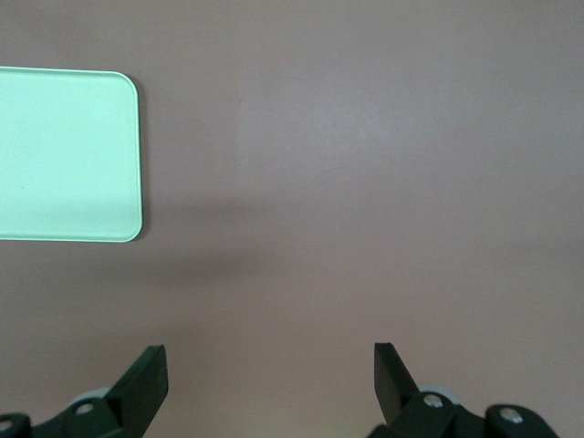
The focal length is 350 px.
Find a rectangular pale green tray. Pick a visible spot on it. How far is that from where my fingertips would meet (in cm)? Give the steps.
Where the fingertips would meet: pixel (270, 349), depth: about 16.4 cm
Rectangular pale green tray: pixel (69, 141), depth: about 55.2 cm
Forward = object depth - fingertip depth = 55.2 - 16.4 = 38.8 cm
Right of the fingertips: about -34.3 cm
Down from the fingertips: about -18.4 cm
Total distance = sqrt(forward^2 + right^2 + down^2) = sqrt(38.8^2 + (-34.3)^2 + (-18.4)^2) = 55.0 cm
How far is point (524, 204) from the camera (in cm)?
59.2
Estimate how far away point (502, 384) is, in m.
0.645
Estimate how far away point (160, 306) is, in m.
0.601
